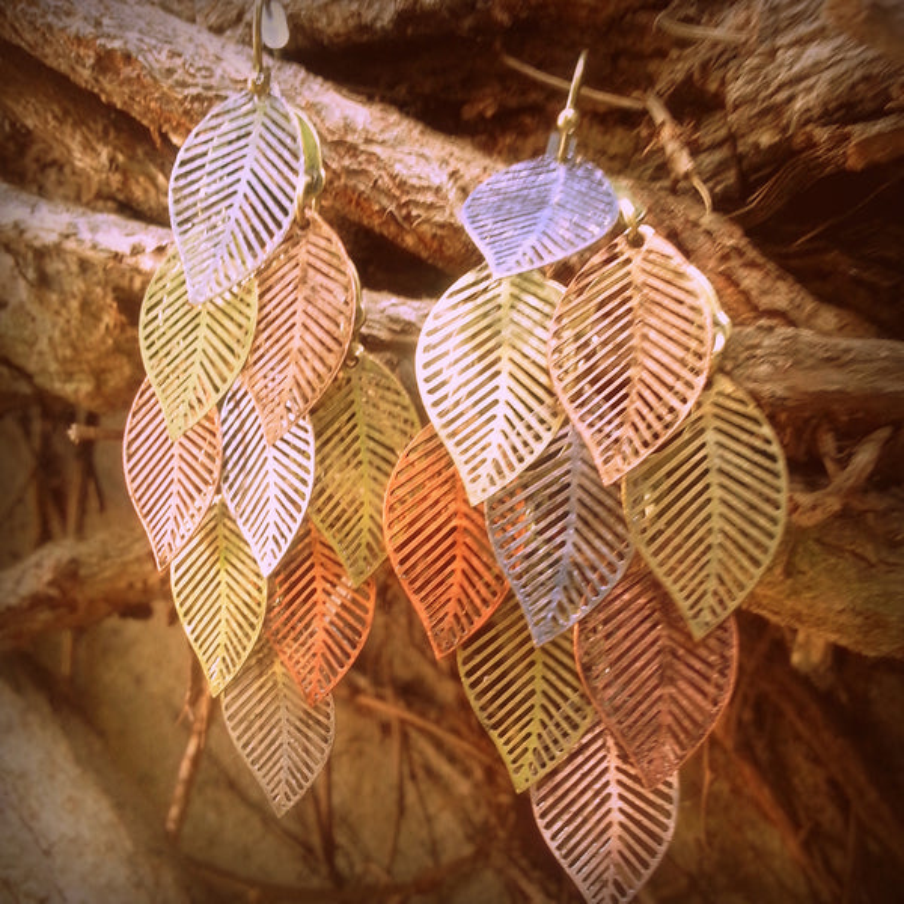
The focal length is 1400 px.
In this picture, how far from the camera is the gold leaf charm located at (710,506)? 12 cm
Tell me how far into the scene the leaf charm cluster located at (262,434) sits, measured from the camera. 14 cm
Is the earring hook located at (570,112) more than 30 cm from where the picture was taken? no
Work out how far the copper colored leaf charm located at (633,350) is from the camera's viewpoint. 12 cm
Give the depth of point (341,647) relative to the camera. 14 cm
How far is the leaf charm cluster located at (262,434) away from the earring hook located at (570,112)? 4 cm
Looking at this photo, what's the depth of point (201,449)? 14 cm
